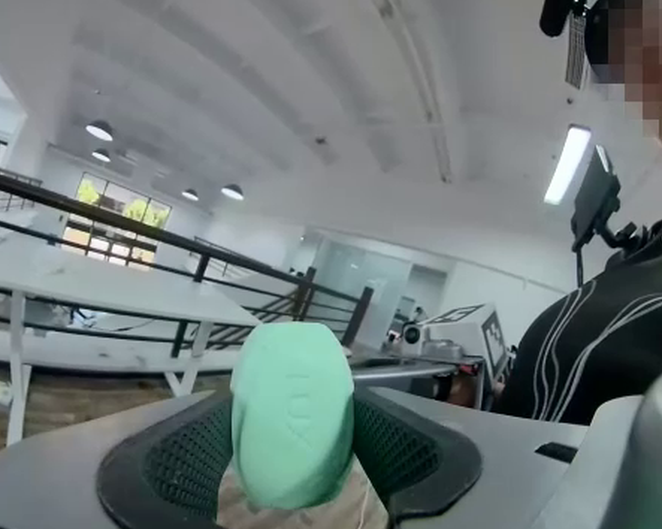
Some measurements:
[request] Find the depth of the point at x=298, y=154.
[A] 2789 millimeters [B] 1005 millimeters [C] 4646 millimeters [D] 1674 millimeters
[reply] C
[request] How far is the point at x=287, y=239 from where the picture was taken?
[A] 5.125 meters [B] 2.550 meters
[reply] A
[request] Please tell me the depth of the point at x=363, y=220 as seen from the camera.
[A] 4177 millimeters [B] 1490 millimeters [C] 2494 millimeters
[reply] A
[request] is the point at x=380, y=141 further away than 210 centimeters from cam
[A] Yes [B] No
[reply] A
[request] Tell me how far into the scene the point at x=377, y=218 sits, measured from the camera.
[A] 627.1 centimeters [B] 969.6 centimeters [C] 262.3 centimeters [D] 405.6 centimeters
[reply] D
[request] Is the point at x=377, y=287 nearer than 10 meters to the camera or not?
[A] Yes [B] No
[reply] A
